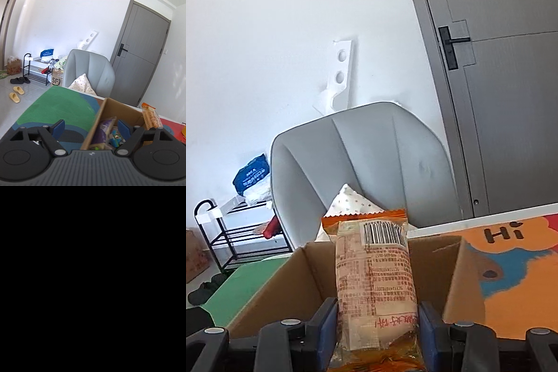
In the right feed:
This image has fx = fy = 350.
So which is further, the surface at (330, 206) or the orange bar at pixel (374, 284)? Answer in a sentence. The surface at (330, 206) is the farther one.
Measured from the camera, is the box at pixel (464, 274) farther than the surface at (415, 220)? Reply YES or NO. NO.
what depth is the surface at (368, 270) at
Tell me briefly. Estimated at 5.5 inches.
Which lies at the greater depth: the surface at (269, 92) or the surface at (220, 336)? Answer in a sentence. The surface at (269, 92), it's more distant.
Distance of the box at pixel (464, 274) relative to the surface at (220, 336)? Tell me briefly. approx 7.0 inches
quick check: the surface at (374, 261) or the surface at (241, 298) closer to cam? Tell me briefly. Looks like the surface at (374, 261).
